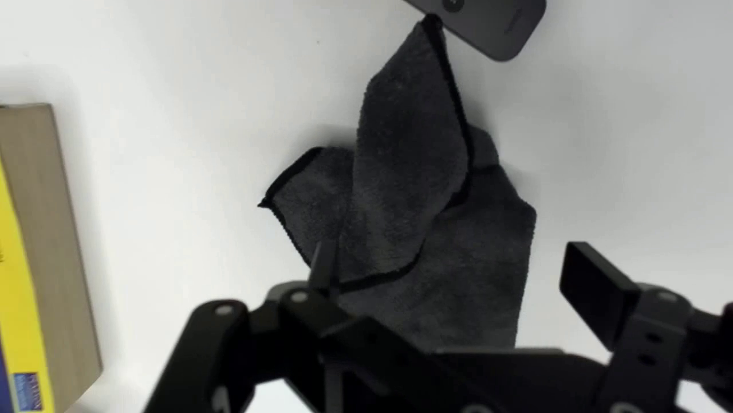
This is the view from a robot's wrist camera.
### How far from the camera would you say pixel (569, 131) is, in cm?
26.4 centimetres

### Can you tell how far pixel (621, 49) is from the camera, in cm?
25.3 centimetres

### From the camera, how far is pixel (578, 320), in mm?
295 millimetres

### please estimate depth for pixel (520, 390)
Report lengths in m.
0.085 metres

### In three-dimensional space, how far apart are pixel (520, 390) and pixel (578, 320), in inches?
9.6 inches

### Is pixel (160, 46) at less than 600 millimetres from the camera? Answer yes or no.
Yes

